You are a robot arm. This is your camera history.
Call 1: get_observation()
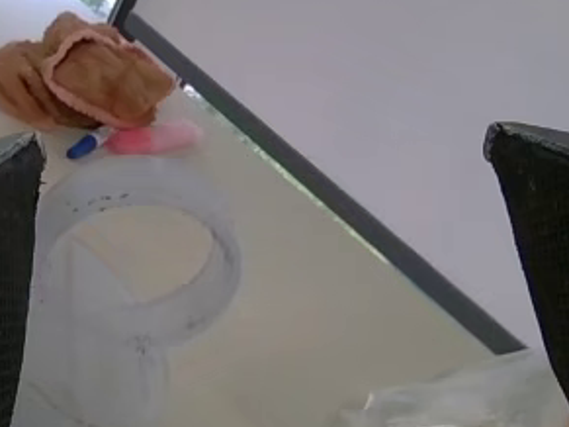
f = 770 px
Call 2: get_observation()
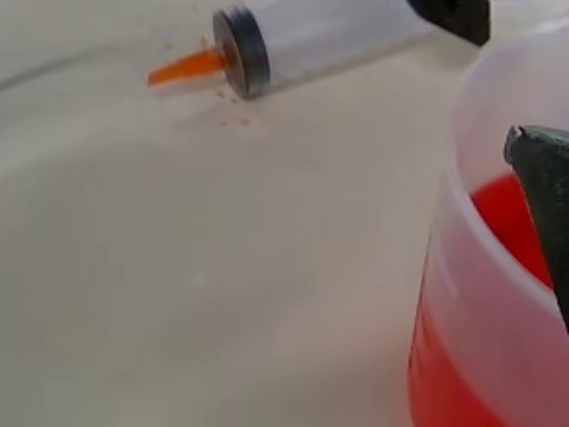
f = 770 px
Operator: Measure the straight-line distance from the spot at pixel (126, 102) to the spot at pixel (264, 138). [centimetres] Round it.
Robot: Approx. 6 cm.
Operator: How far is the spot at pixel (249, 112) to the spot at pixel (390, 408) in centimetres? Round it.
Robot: Approx. 13 cm.
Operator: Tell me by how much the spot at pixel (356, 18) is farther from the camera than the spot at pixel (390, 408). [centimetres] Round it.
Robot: Approx. 9 cm.
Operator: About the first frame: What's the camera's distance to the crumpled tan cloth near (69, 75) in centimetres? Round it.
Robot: Approx. 58 cm.
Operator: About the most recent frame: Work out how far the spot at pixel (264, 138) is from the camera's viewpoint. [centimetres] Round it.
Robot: Approx. 29 cm.
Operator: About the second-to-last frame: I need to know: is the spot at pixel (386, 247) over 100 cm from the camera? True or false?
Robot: False.
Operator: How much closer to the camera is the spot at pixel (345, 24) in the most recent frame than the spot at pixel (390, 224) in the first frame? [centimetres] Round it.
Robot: 50 cm.
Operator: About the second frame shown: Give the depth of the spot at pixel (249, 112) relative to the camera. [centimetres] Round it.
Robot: Approx. 30 cm.
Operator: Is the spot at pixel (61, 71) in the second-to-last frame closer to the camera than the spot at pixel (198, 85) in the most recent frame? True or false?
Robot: False.
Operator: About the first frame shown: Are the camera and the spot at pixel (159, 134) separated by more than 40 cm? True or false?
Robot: True.
